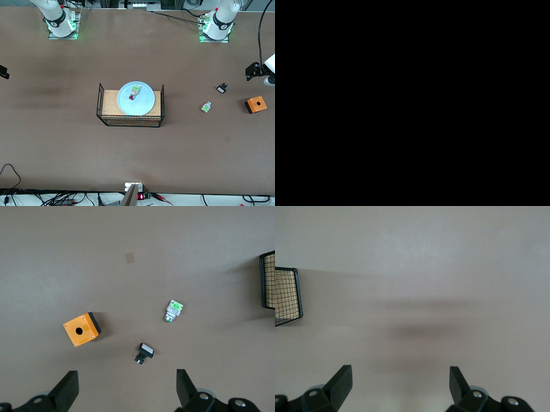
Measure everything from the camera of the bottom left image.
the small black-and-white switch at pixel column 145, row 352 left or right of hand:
right
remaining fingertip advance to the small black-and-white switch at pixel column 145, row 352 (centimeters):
34
